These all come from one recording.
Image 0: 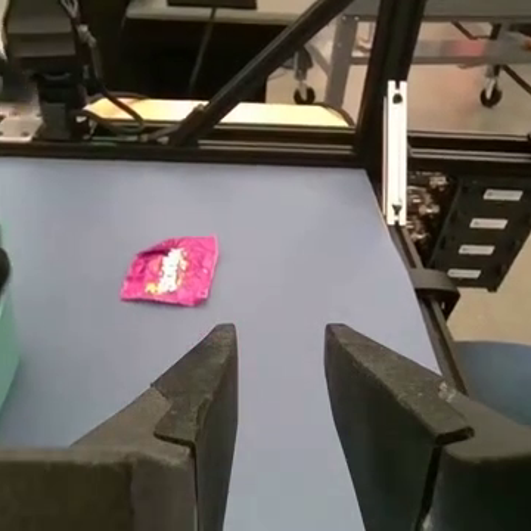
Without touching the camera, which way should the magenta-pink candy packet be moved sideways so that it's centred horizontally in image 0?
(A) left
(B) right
B
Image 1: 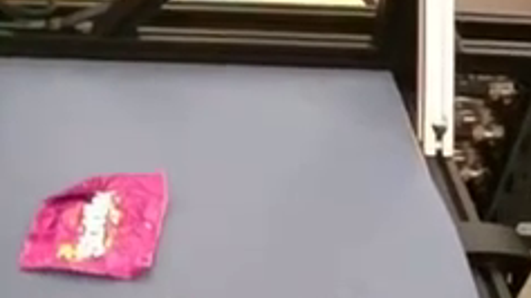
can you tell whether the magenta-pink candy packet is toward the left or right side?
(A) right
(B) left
B
